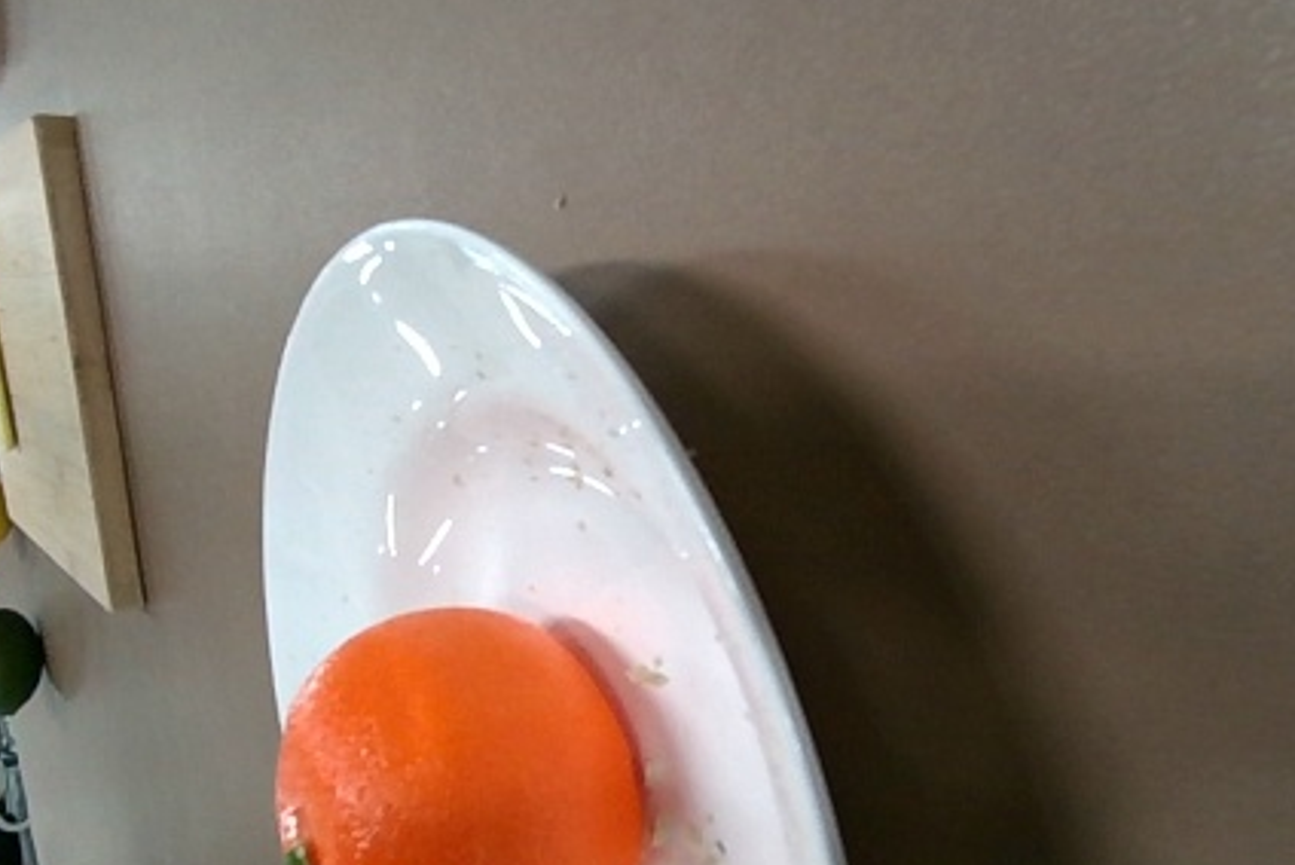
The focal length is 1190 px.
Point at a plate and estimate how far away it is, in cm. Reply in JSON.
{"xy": [471, 453], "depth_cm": 23.5}
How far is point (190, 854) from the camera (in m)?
0.614
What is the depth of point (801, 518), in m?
0.191
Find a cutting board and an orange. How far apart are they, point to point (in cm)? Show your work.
Cutting board: pixel (62, 472), depth ≈ 62.7 cm
Orange: pixel (456, 753), depth ≈ 19.7 cm
Difference in the image plane ≈ 32.4 cm
Depth difference = 62.7 - 19.7 = 43.0 cm
Total distance = √(difference in the image plane² + depth difference²) = √(32.4² + 43.0²) = 53.8 cm
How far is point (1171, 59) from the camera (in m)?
0.131
